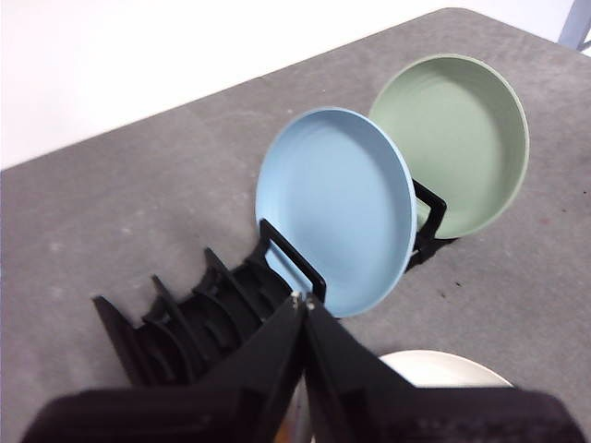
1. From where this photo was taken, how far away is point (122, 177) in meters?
Close to 0.597 m.
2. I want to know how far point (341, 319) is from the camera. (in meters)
Point (341, 319) sits about 0.440 m away.
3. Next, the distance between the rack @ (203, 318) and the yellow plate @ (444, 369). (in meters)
roughly 0.235 m
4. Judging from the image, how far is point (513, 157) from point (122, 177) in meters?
Best guess: 0.498 m.
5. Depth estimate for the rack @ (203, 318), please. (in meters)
0.422 m or so.
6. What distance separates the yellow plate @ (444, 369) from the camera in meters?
About 0.383 m.
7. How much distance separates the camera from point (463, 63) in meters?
Close to 0.432 m.
